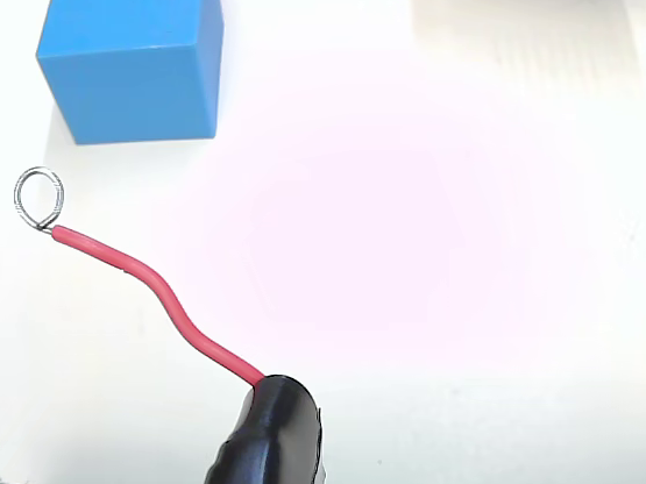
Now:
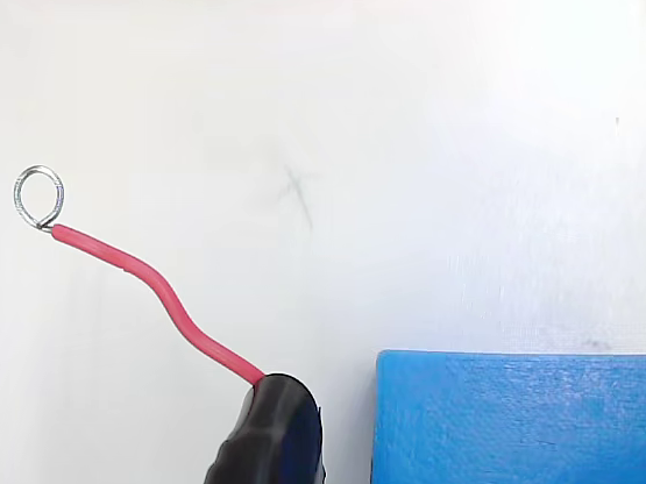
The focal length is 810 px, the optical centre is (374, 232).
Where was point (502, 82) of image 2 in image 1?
out of view
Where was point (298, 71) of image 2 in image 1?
out of view
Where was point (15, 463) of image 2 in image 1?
out of view
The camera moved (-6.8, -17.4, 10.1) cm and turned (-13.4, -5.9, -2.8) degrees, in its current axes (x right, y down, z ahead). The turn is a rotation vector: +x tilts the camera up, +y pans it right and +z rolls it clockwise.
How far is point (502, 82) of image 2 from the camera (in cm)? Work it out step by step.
In image 1: out of view, so can't triangulate
Estimated depth ≈ 17.5 cm
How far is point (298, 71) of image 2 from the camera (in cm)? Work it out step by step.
In image 1: out of view, so can't triangulate
Estimated depth ≈ 17.7 cm
